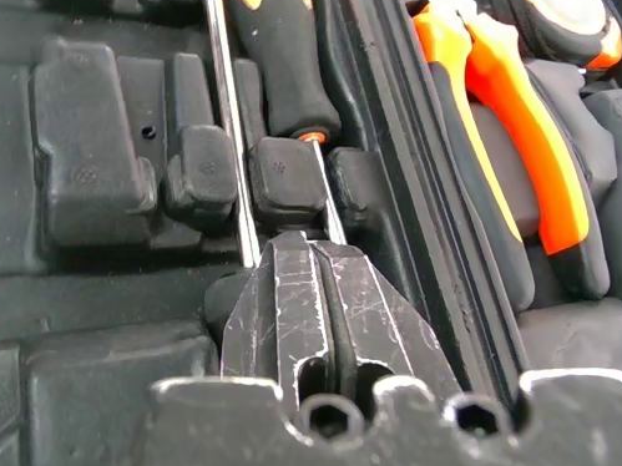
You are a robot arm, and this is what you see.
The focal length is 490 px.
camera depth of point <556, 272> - 0.155 m
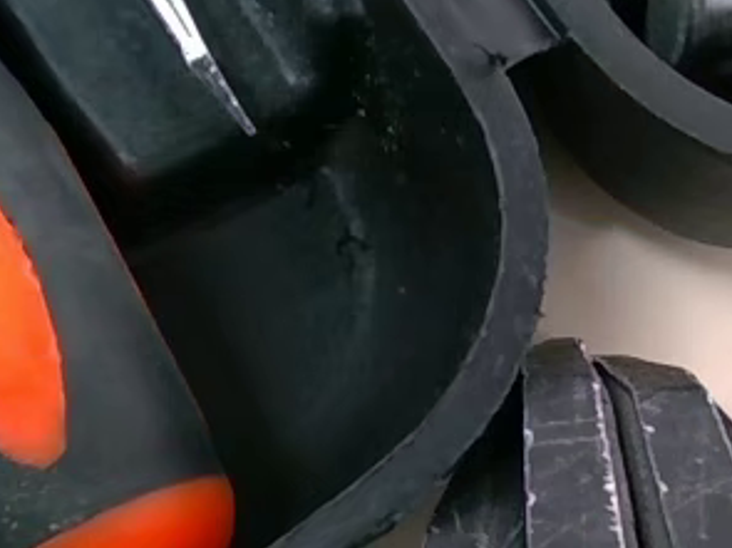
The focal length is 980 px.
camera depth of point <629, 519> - 0.065 m
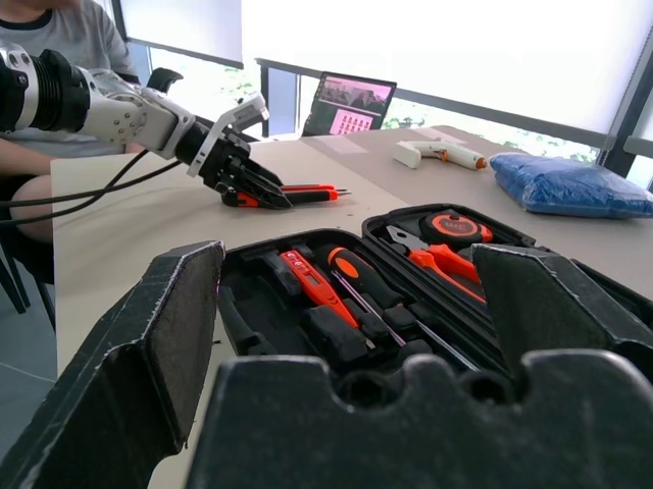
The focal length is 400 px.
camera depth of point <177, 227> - 0.414 m
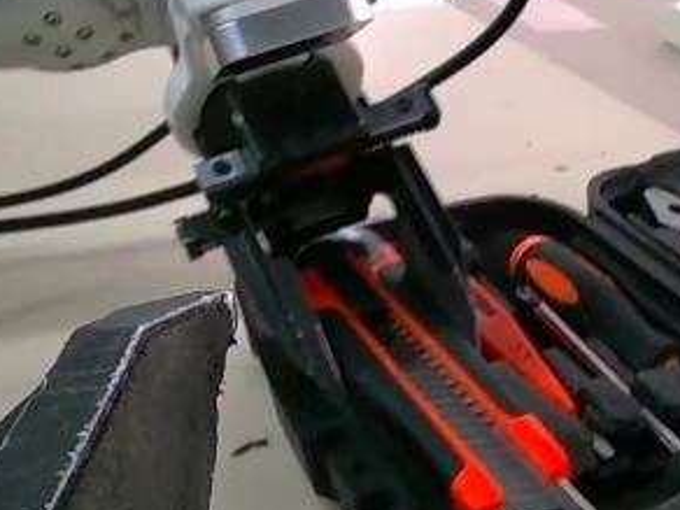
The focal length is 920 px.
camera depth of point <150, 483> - 0.076 m
